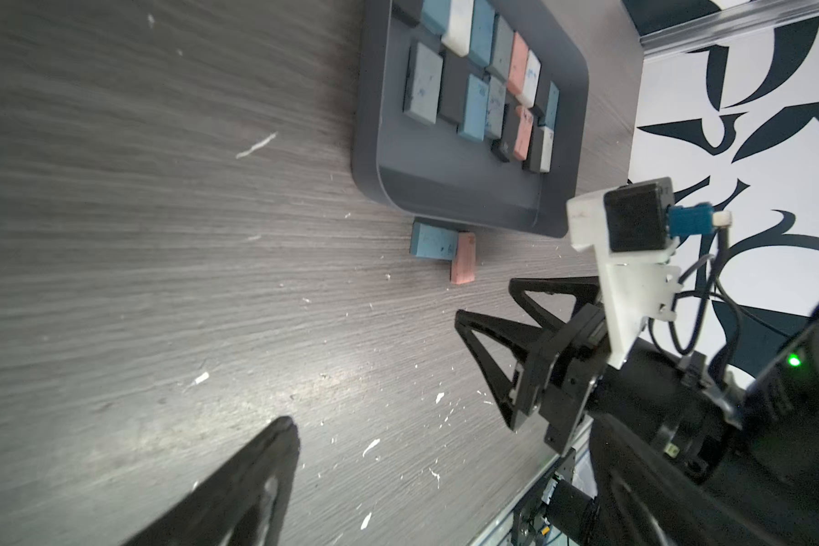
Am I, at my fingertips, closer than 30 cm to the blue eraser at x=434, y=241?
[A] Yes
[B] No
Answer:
A
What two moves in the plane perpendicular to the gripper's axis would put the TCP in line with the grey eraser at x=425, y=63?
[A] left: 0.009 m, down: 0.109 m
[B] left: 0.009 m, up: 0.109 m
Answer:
B
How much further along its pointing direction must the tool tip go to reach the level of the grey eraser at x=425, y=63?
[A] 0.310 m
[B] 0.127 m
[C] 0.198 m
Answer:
C
